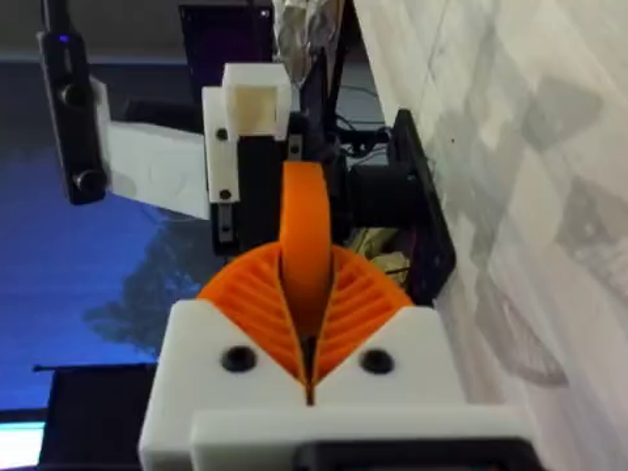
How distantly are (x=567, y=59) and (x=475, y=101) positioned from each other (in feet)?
0.347

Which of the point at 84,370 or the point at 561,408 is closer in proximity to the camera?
the point at 561,408

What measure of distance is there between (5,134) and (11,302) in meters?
0.933

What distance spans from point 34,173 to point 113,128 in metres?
2.324

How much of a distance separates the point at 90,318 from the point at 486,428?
7.228ft

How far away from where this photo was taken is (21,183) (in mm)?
2267

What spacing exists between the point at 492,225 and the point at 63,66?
0.323 meters

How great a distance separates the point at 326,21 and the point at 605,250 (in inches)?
51.67

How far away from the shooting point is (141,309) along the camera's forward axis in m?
2.110

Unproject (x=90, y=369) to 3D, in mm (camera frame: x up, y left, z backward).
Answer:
(-480, 797, -1686)

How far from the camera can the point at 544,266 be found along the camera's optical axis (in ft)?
0.936

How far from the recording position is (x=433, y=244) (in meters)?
0.427

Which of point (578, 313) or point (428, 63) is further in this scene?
point (428, 63)

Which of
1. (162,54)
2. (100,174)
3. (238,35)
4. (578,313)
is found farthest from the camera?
(162,54)

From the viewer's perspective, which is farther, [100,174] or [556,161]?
[100,174]

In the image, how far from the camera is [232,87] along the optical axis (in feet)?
0.832

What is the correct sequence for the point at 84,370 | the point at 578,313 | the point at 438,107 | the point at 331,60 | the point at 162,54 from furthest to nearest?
the point at 162,54 → the point at 84,370 → the point at 331,60 → the point at 438,107 → the point at 578,313

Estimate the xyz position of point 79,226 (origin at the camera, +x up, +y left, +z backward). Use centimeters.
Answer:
(4.0, 111.0, -221.9)

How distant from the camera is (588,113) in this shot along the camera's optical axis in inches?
9.79

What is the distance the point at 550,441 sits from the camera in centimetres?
28.3

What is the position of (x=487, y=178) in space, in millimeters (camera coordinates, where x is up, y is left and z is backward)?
(41, -125, -351)

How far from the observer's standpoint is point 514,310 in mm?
318

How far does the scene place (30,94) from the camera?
251.7 cm
